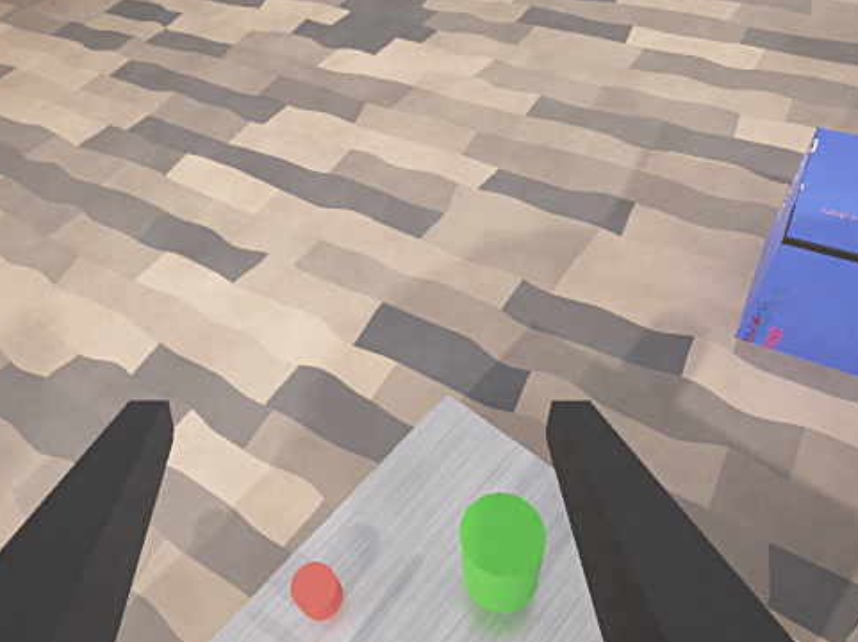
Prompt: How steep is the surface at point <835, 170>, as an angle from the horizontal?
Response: 0°

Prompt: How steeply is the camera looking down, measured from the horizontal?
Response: 53°

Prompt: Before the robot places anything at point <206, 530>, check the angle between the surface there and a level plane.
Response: 0°

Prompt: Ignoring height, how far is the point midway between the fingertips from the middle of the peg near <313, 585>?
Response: 45 mm

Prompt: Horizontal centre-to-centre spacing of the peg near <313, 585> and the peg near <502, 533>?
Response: 71 mm

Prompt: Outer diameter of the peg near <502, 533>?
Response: 29 mm

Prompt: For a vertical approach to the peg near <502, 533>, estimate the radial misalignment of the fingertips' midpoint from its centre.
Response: 37 mm

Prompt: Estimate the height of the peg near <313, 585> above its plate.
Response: 14 mm

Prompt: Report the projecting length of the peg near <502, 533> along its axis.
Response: 45 mm

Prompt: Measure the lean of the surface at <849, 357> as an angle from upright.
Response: 0°

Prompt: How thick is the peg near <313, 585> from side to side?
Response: 18 mm

